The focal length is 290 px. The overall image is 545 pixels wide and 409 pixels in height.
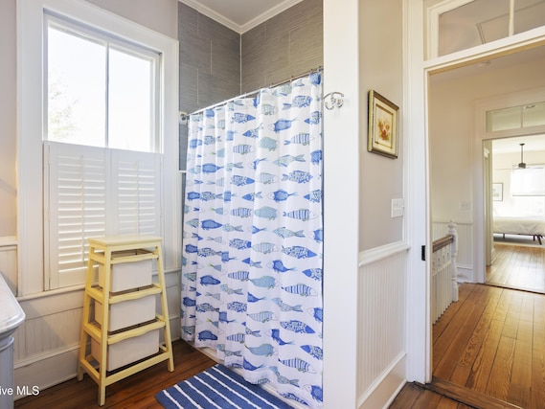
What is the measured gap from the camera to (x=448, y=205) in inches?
171

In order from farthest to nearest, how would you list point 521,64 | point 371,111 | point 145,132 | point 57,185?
point 521,64, point 145,132, point 57,185, point 371,111

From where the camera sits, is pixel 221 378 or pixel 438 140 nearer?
pixel 221 378

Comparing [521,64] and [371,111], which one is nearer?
[371,111]

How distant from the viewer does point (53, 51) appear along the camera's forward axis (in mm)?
1829

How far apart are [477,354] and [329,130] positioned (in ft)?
7.02

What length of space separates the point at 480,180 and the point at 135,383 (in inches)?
180

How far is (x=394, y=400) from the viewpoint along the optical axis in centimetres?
175

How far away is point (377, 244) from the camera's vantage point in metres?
1.62

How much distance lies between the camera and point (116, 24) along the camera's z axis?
203 centimetres

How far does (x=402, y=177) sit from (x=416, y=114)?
1.36 feet

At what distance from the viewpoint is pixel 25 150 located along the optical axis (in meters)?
1.66

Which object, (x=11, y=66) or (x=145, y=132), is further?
(x=145, y=132)

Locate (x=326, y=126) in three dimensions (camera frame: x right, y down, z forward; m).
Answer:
(0.27, -0.40, 1.49)

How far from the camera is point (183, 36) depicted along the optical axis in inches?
95.6

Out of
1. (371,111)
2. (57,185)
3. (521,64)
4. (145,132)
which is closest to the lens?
(371,111)

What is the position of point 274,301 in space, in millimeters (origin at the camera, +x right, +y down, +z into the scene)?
(9, 592, 1760)

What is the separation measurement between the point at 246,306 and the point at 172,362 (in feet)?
2.30

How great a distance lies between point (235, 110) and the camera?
6.38 feet

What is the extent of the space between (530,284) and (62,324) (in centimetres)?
525

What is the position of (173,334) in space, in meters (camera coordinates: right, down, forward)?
(-0.84, 1.11, 2.40)

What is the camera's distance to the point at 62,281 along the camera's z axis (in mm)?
1808

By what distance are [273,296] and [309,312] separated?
0.27 meters
